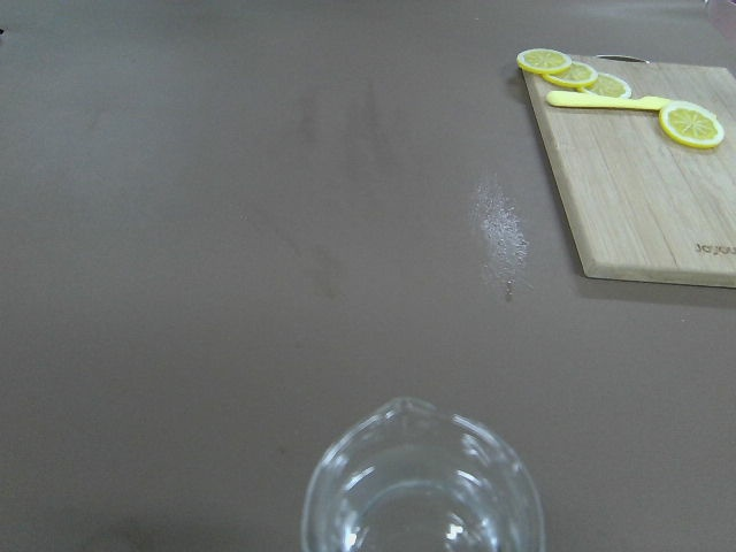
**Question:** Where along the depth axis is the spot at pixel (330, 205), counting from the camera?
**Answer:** The estimated depth of the spot at pixel (330, 205) from the camera is 17.1 inches.

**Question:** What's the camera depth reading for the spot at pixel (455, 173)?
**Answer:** Seen from the camera, the spot at pixel (455, 173) lies at a depth of 18.7 inches.

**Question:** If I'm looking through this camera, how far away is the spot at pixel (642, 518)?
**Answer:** Judging by eye, the spot at pixel (642, 518) is 11.3 inches from the camera.

